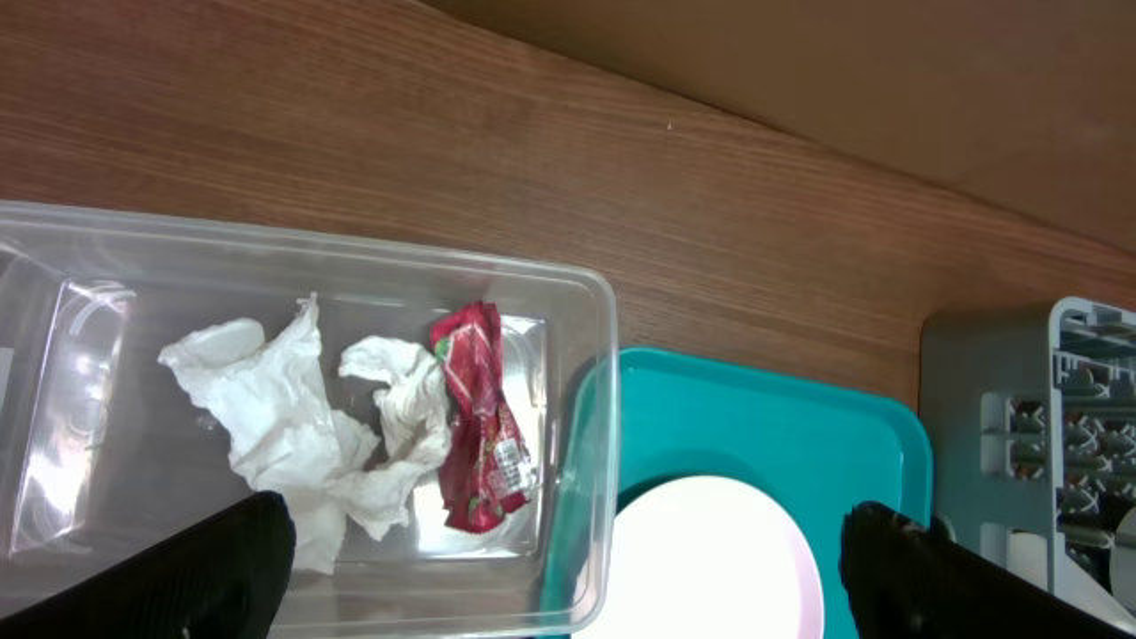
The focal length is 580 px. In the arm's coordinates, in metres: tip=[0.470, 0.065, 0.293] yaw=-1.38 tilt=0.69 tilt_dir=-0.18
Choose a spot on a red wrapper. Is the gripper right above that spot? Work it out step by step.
Red wrapper: at (483, 476)
Where the gripper would land: (444, 451)
Error right in the image: about 0.023 m
Error up in the image: about -0.016 m
Image right, in the arm's axes = (cos(yaw), sin(yaw)) = (cos(-1.38), sin(-1.38)) = (0.190, -0.982)
Image up, in the arm's axes = (-sin(yaw), cos(yaw)) = (0.982, 0.190)
Move = error right * image right + error up * image up = 0.023 * (0.190, -0.982) + (-0.016) * (0.982, 0.190) = (-0.011, -0.026) m
Target = tip + move = (0.470, 0.065) + (-0.011, -0.026) = (0.459, 0.039) m
Length of the move = sqrt((-0.011)^2 + (-0.026)^2) = 0.028 m
Lined up (within 0.02 m)? 0.028 >= 0.02, so no
